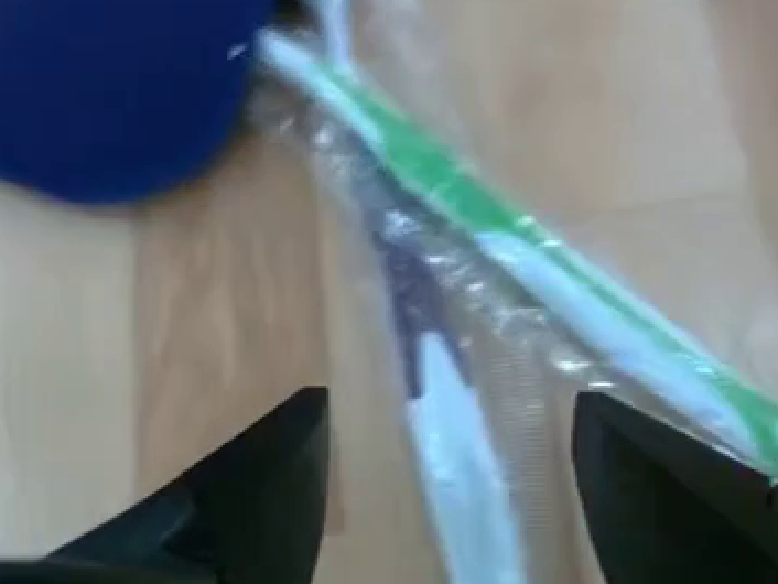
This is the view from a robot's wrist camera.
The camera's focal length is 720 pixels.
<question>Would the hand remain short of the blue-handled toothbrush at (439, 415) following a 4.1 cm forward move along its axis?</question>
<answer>No</answer>
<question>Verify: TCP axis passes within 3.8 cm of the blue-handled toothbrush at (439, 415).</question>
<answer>Yes</answer>
